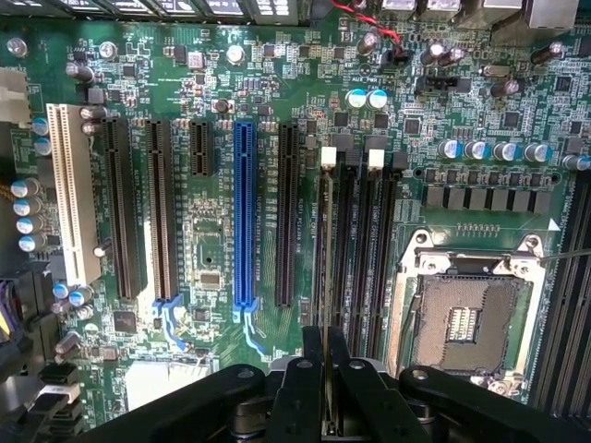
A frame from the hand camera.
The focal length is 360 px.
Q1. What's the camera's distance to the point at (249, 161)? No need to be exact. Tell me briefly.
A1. In camera coordinates, the point at (249, 161) has a depth of 17 centimeters.

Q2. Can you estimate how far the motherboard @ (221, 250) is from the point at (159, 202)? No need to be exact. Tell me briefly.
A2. The motherboard @ (221, 250) lies at a distance from the point at (159, 202) of about 4 centimeters.

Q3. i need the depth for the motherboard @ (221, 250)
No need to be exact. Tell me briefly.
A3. The range from the camera to the motherboard @ (221, 250) is 19 centimeters.

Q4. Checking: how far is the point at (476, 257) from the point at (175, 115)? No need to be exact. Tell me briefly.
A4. As the crow flies, the point at (476, 257) to the point at (175, 115) is 16 centimeters.

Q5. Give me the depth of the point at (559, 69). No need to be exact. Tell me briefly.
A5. Relative to the camera, the point at (559, 69) sits at a depth of 16 centimeters.

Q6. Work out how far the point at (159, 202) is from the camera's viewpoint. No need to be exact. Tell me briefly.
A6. The camera is separated from the point at (159, 202) by 17 centimeters.

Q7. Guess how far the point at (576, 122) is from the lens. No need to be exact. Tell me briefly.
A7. The point at (576, 122) lies at roughly 17 centimeters from the camera.

